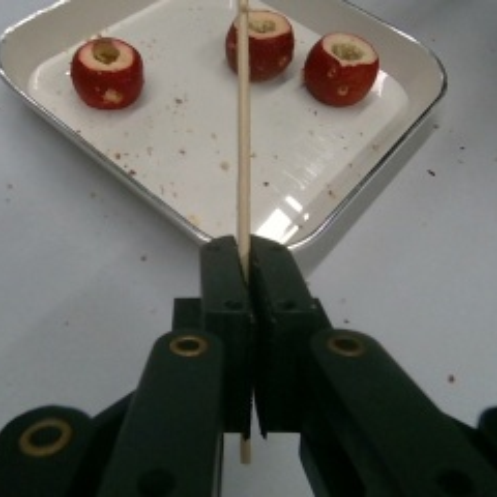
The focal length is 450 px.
A gripper closing on the red fruit at column 108, row 61 needs an opening of about 27 mm.
By my estimate, the red fruit at column 108, row 61 is 181 mm from the camera.
